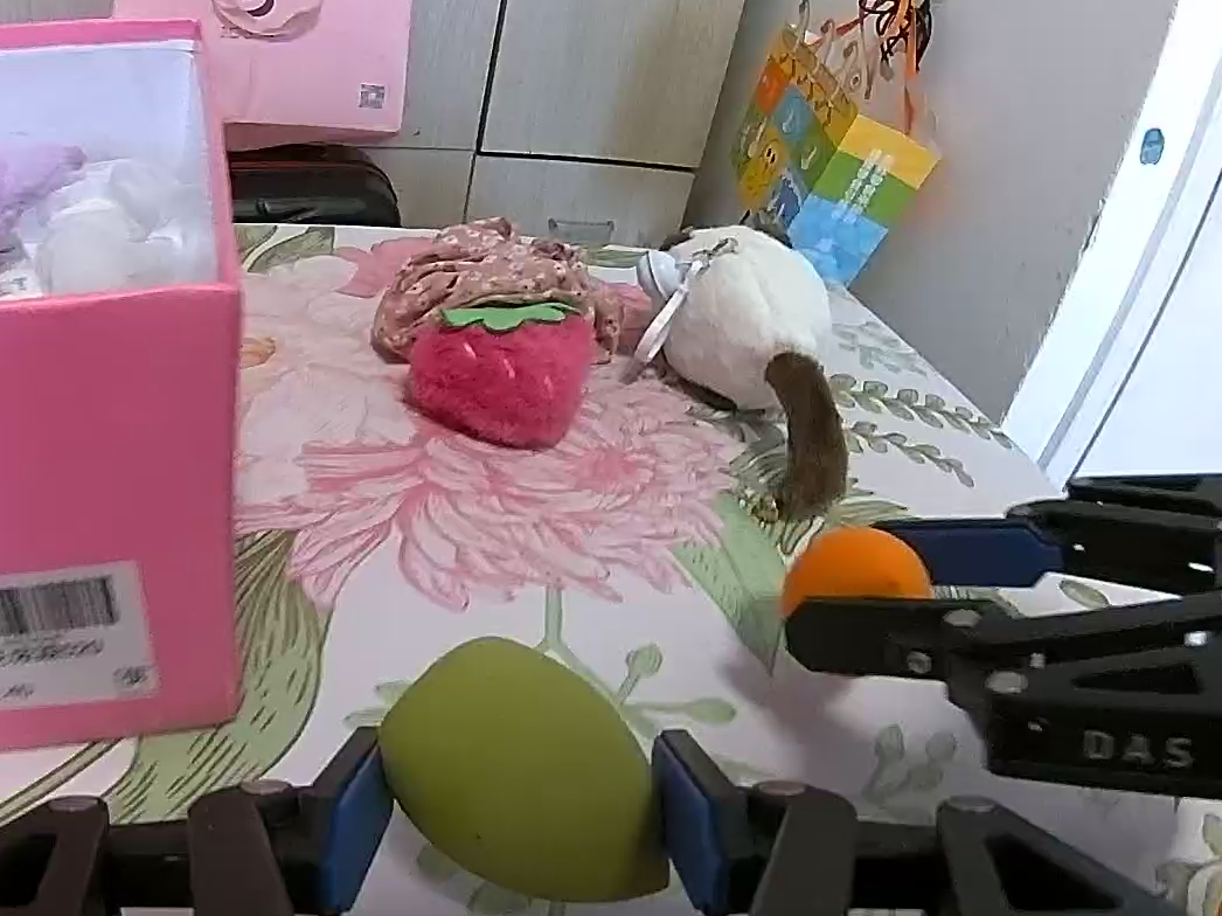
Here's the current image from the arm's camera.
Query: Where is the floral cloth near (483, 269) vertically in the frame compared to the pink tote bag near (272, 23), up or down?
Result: Down.
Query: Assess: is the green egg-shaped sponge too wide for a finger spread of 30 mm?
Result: Yes.
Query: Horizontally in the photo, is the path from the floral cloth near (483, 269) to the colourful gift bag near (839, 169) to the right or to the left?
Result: Right.
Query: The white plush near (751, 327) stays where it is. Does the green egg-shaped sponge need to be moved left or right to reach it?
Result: Right.
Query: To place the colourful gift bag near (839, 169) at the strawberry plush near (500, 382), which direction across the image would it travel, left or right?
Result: Left.
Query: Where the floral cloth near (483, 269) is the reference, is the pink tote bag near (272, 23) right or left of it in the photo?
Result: Left.
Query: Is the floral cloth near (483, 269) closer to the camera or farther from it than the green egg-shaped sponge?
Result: Farther.
